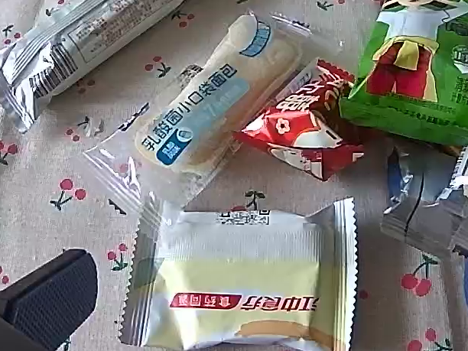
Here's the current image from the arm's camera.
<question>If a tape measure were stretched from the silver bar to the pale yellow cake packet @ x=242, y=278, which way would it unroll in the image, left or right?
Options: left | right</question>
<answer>right</answer>
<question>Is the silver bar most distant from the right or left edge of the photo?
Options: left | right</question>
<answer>right</answer>
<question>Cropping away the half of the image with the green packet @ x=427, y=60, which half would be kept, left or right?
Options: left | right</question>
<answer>left</answer>
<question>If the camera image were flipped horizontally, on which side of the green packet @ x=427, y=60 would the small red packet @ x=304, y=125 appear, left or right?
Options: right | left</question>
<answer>right</answer>
